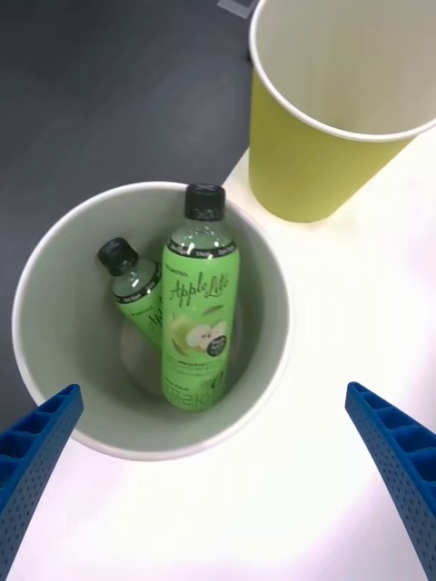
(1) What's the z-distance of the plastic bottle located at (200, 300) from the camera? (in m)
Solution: 0.280 m
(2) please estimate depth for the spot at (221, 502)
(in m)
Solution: 0.441 m
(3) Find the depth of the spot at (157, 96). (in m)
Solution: 1.472 m
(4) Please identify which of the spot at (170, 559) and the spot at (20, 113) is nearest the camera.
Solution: the spot at (170, 559)
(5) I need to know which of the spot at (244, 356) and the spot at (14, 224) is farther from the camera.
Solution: the spot at (14, 224)
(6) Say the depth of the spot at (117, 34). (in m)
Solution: 1.542 m
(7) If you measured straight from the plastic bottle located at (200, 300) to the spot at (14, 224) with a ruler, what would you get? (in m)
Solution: 1.290 m
